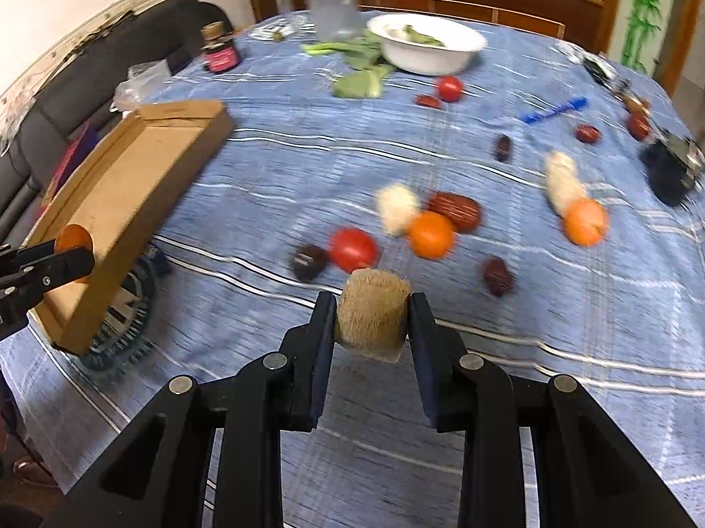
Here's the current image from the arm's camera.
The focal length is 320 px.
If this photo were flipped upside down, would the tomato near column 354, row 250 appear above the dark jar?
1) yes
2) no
1
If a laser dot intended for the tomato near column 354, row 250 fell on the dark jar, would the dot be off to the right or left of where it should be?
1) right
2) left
2
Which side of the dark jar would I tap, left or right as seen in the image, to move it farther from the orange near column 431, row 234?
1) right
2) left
1
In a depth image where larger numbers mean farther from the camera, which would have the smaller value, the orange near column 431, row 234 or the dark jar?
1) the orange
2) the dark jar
1
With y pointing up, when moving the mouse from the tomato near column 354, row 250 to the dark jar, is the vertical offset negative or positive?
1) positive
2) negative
1
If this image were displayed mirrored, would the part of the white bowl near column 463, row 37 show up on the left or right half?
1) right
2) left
2
